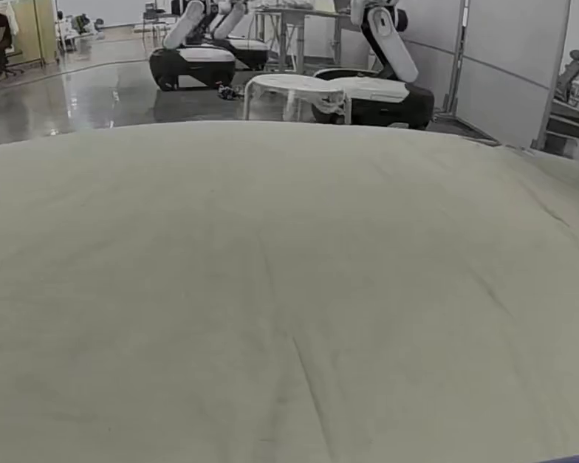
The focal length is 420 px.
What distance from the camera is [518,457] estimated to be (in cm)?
21.8

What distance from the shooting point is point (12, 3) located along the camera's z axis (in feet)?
17.340

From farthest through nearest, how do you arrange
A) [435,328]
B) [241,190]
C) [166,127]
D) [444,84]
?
1. [444,84]
2. [166,127]
3. [241,190]
4. [435,328]

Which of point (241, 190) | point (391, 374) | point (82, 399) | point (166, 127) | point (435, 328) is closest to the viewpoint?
point (82, 399)

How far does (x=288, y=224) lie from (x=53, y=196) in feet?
0.974

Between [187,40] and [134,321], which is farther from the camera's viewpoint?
[187,40]

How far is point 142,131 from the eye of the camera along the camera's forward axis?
2.440ft

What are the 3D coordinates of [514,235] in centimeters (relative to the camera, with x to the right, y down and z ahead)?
(29.1, -1.2, 50.9)

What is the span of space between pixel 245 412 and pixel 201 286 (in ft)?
0.426

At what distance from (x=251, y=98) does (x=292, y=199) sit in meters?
1.092

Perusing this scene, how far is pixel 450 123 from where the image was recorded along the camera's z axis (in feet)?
10.960

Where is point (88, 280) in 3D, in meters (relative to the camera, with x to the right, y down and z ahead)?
(-0.167, 0.036, 0.323)

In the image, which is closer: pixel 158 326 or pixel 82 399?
pixel 82 399

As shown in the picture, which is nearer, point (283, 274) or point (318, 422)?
point (318, 422)

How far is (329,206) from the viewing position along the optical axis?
490 mm

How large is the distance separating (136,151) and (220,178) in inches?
7.14

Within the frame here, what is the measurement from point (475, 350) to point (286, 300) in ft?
0.502

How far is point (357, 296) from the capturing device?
1.115ft

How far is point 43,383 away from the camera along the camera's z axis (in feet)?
0.721

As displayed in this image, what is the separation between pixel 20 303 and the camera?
0.287 meters

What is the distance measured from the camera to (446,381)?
26.8 centimetres

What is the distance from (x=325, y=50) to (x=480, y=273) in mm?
5281

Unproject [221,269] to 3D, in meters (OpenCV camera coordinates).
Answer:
(-0.057, 0.032, 0.354)
